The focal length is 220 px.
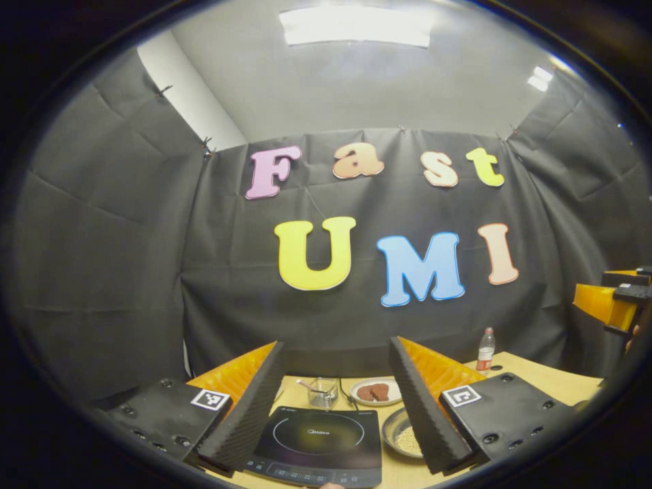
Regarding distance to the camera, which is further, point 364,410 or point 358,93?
point 358,93

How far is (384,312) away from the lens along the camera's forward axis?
0.820 meters

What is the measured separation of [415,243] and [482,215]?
0.440m

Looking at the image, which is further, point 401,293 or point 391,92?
point 391,92

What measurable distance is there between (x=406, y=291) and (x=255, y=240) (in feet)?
2.381

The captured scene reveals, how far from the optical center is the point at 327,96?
2.174 m

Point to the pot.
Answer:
(401, 435)

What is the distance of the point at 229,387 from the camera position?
79mm

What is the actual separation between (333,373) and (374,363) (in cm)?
18.2

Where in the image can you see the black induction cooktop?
[313,441]

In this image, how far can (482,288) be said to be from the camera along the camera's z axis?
2.570ft

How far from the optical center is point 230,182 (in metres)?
1.126

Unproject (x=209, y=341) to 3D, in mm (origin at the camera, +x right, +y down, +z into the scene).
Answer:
(-577, 539, 858)

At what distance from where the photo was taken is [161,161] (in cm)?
80.9

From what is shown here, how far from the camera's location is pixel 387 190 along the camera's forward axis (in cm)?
100.1

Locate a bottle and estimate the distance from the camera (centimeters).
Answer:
[485, 350], 57.2 centimeters

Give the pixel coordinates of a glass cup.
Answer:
(322, 392)

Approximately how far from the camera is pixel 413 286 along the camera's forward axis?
2.740ft

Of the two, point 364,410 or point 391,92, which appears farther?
point 391,92

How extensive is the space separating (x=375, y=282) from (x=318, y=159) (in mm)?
786

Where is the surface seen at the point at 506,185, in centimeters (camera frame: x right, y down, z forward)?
(107.8, -40.9, 92.7)
